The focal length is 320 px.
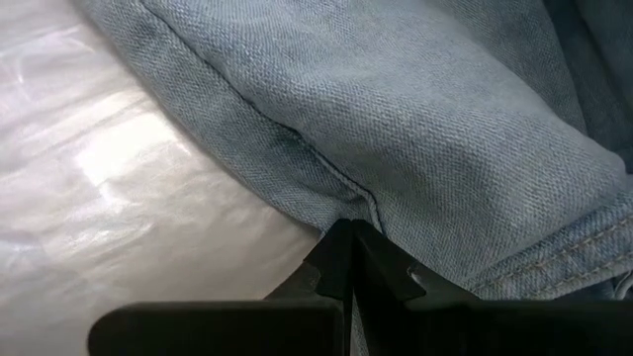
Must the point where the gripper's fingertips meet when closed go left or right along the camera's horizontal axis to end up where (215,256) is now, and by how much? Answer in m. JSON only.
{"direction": "left", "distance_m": 0.043}

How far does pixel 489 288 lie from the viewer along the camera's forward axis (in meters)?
0.108

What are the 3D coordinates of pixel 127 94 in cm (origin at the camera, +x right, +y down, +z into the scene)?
(-6.0, -2.7, 9.9)

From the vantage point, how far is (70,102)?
93mm

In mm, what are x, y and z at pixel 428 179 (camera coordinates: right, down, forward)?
(33, -1, 97)

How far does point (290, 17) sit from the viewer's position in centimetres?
10.7

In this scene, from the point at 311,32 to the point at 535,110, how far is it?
0.079 m

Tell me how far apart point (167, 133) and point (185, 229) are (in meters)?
0.031

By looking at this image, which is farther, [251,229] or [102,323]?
[251,229]

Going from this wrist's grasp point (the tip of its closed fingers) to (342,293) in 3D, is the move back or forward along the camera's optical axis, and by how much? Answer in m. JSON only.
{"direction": "back", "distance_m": 0.047}

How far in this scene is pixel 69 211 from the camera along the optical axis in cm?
8.9

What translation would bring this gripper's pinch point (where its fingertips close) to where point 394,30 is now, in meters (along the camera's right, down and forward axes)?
(0.017, -0.075, 0.008)

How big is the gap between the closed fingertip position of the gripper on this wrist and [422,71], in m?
0.062

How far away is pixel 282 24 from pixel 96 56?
0.058 meters

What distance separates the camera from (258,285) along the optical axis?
105 mm

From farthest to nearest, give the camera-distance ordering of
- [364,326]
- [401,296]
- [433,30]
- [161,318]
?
[433,30] > [364,326] > [401,296] > [161,318]

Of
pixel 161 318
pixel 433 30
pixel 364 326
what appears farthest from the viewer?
pixel 433 30

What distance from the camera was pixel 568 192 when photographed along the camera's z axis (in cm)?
9.4

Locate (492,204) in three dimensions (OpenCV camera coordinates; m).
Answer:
(0.051, 0.007, 0.095)

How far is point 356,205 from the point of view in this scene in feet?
0.364

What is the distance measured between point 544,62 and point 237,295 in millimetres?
166

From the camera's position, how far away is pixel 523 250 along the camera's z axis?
0.103 metres

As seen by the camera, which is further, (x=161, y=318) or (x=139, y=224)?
(x=139, y=224)

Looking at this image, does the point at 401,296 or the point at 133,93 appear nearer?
the point at 401,296

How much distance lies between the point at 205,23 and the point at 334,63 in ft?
0.134

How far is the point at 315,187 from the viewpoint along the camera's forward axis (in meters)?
0.109

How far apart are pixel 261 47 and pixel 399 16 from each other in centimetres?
5.8
